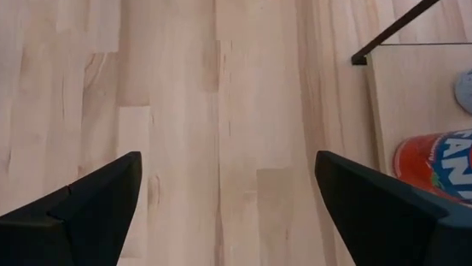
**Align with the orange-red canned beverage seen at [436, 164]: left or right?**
Right.

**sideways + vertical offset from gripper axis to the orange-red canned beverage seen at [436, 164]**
Right 7.6in and down 2.8in.

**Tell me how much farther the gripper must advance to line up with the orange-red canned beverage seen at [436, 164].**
4.5in.

